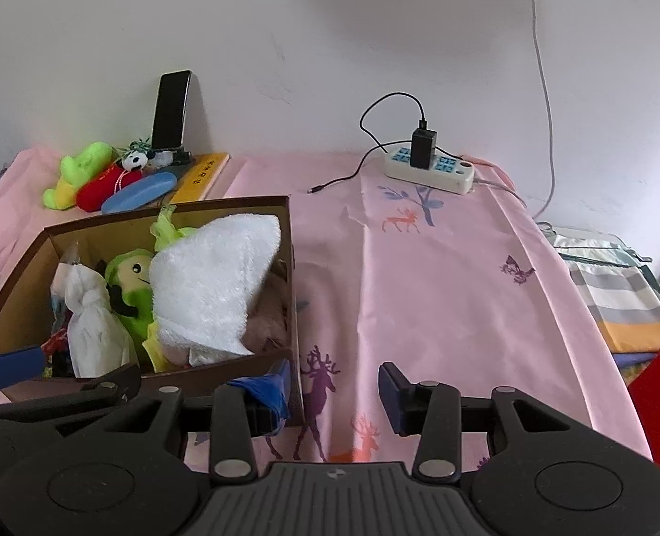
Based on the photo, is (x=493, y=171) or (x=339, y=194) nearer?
(x=339, y=194)

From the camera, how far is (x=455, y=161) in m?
0.60

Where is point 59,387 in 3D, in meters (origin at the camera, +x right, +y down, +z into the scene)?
(-0.184, 0.078, 0.172)

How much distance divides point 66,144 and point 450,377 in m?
0.90

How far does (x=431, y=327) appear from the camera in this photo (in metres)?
0.35

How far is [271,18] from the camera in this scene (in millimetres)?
498

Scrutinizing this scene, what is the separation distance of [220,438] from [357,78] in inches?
25.48

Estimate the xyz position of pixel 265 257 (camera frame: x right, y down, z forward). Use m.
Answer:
(-0.049, -0.008, 0.259)

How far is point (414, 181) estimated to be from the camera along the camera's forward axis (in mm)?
592

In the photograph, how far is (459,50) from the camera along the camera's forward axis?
1.731 ft

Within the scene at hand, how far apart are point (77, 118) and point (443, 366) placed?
0.85 m

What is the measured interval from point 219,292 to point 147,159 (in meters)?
0.52

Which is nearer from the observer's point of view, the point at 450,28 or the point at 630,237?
the point at 450,28

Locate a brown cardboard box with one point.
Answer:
[20, 270]

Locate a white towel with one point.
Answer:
(213, 277)

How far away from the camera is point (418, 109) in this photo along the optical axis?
611 mm

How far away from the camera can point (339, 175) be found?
23.84 inches

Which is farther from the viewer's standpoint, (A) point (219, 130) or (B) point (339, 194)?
(A) point (219, 130)

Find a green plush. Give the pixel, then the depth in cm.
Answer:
(133, 282), 30.1 cm

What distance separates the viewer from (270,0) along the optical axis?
47.5 centimetres

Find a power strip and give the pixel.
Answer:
[429,174]
